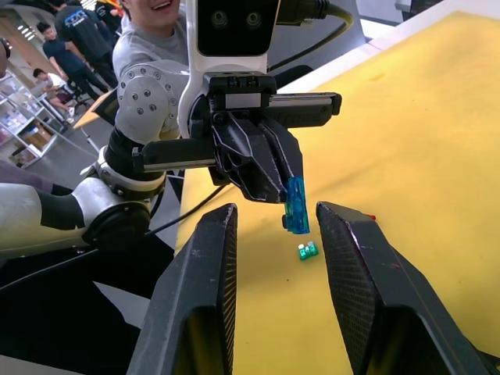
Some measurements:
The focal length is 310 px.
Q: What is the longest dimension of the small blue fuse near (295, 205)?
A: 0.7 in.
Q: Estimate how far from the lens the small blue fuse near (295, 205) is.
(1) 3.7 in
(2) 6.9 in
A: 1
